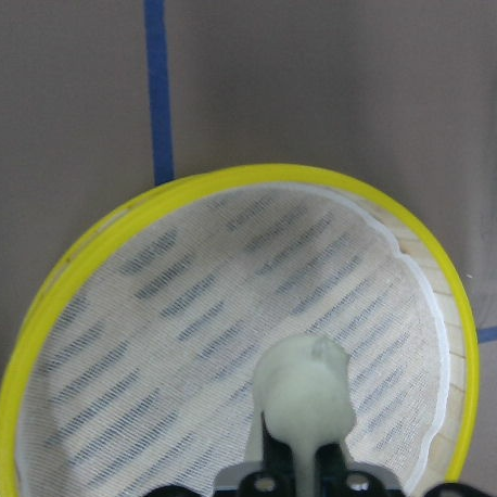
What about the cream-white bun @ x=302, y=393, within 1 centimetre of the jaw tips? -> Nope.
